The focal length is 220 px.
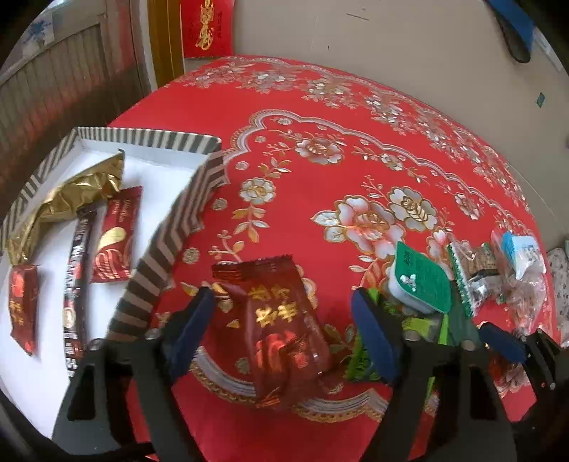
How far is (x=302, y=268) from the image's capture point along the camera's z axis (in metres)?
0.14

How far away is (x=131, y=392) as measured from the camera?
80 mm

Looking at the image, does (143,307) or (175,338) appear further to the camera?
(143,307)

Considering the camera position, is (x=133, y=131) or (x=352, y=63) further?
(x=352, y=63)

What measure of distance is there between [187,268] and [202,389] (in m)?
0.07

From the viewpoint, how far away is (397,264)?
0.12 metres

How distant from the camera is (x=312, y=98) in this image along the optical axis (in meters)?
0.27

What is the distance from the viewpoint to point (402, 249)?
0.13 m

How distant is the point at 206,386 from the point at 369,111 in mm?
368

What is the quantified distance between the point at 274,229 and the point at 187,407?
0.13m

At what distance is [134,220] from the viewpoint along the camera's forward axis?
13.3 centimetres

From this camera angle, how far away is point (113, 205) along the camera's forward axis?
132 mm

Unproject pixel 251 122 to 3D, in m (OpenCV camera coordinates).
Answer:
(-0.034, -0.125, 0.218)

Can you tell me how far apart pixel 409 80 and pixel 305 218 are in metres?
0.49

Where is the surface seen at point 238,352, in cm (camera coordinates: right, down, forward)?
(-2.4, 6.5, 10.6)

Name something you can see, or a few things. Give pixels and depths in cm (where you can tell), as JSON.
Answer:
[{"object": "dark stick sachet", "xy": [77, 285]}, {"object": "dark red candy packet", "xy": [274, 320], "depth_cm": 9.3}, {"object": "gold foil wrapper", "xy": [67, 199]}, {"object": "red floral tablecloth", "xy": [320, 117], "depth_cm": 23.9}, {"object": "small red candy packet", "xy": [24, 305]}, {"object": "zigzag-striped box", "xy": [170, 241], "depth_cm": 11.3}]

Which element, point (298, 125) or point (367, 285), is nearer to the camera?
point (367, 285)

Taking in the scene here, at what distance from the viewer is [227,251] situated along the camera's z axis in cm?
13.7
